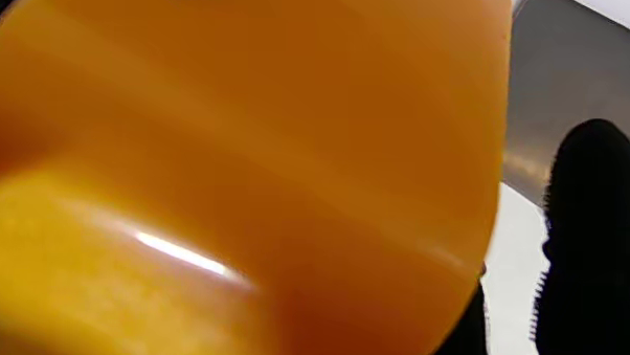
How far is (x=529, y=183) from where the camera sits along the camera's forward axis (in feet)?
1.705

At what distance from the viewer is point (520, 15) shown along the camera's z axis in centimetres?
53.6

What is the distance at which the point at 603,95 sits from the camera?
490 millimetres

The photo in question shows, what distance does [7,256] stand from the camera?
0.081 meters

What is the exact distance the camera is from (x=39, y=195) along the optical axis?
0.251ft
